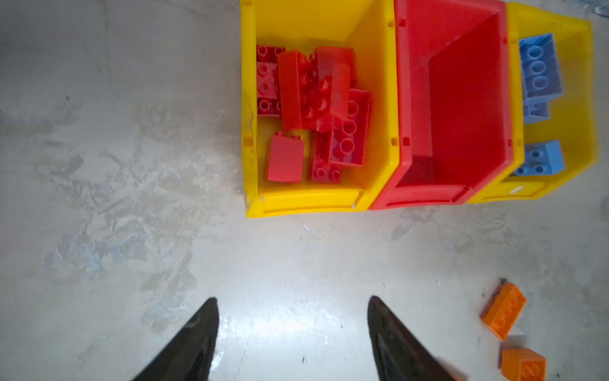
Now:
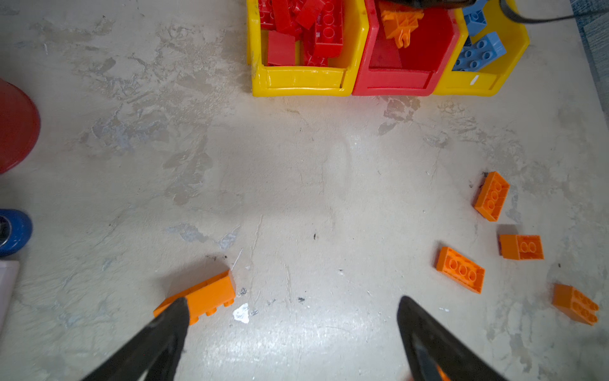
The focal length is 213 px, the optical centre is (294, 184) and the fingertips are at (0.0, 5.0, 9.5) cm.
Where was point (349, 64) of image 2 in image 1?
[367, 188]
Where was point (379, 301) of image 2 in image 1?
out of view
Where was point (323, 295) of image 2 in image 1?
out of view
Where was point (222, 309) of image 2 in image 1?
out of view
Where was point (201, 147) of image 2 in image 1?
[184, 264]
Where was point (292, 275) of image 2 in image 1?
out of view
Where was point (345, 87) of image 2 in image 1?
[361, 205]
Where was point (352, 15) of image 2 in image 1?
[380, 138]
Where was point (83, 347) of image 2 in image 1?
out of view
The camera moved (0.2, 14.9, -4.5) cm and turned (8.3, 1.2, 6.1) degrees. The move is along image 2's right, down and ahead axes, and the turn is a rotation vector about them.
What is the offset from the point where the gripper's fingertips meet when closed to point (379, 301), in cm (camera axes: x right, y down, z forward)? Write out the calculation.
In image 1: out of view, so can't triangulate
Depth ≈ 25.2 cm
Right of the camera ≈ 10.2 cm
Down from the camera ≈ 13.0 cm
Offset = (right, down, depth) - fingertips = (10.2, 13.0, 25.2) - (0.0, 5.0, 9.5) = (10.2, 8.0, 15.7) cm
Would the fingertips close on that exact spot? no
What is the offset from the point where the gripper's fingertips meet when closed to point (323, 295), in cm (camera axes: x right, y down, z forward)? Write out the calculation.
In image 1: out of view, so can't triangulate
Depth ≈ 23.7 cm
Right of the camera ≈ 3.3 cm
Down from the camera ≈ 11.6 cm
Offset = (right, down, depth) - fingertips = (3.3, 11.6, 23.7) - (0.0, 5.0, 9.5) = (3.3, 6.6, 14.2) cm
Would the fingertips close on that exact spot? no
